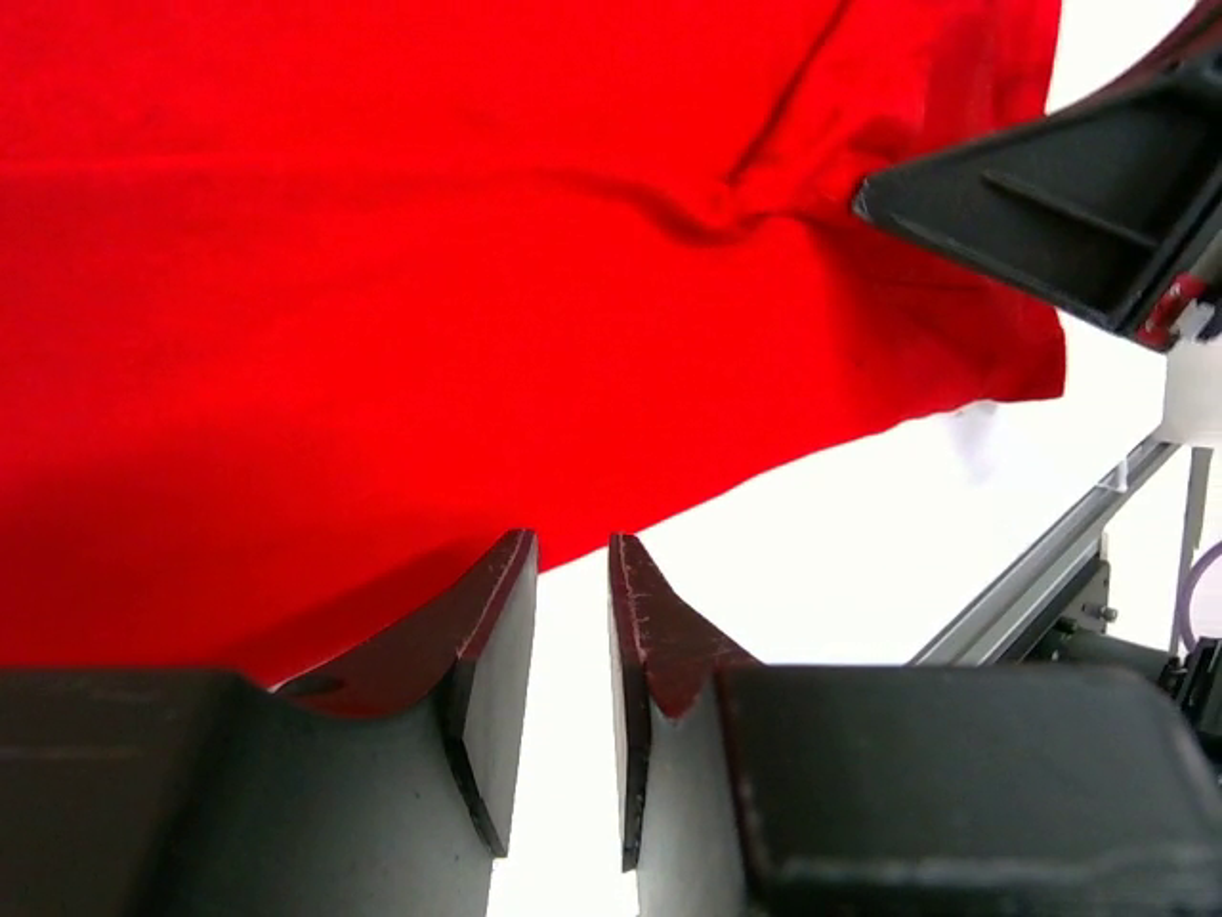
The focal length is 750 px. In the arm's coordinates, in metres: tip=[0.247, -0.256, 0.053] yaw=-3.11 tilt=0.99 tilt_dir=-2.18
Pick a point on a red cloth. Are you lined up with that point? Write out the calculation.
Red cloth: pixel (379, 285)
Spot straight below the gripper: (461, 517)
Offset right in the picture ≈ -0.018 m
Offset up in the picture ≈ 0.053 m
Picture right, in the arm's axes = (cos(yaw), sin(yaw)) = (cos(-3.11), sin(-3.11)) = (-1.000, -0.032)
Picture up, in the arm's axes = (-sin(yaw), cos(yaw)) = (0.032, -1.000)
Move = offset right × picture right + offset up × picture up = -0.018 × (-1.000, -0.032) + 0.053 × (0.032, -1.000) = (0.020, -0.052) m
New position = tip + move = (0.247, -0.256) + (0.020, -0.052) = (0.267, -0.308) m
Distance to move = √(0.020² + (-0.052)²) = 0.056 m
Lined up (within 0.02 m)? 0.056 ≥ 0.02, so no
